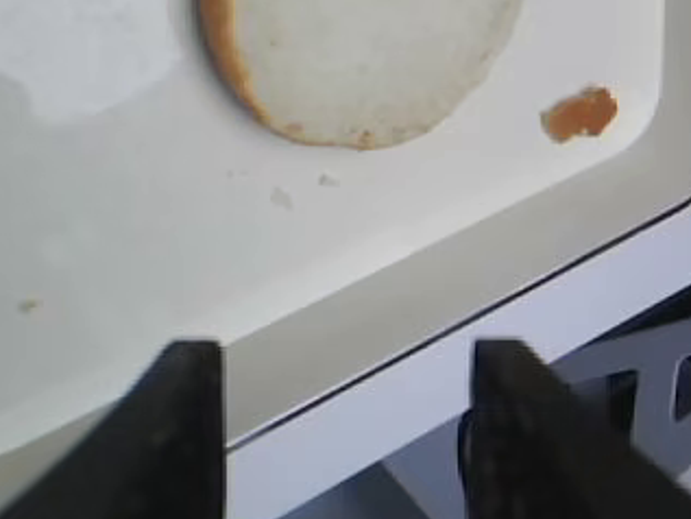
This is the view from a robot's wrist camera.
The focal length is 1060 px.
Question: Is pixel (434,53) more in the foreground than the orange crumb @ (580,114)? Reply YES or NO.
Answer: YES

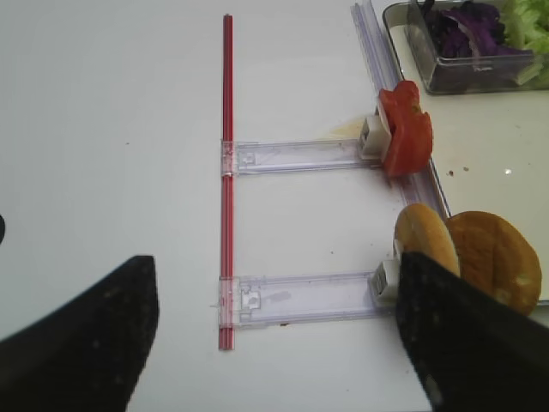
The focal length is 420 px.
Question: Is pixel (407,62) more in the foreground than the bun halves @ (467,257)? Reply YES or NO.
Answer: NO

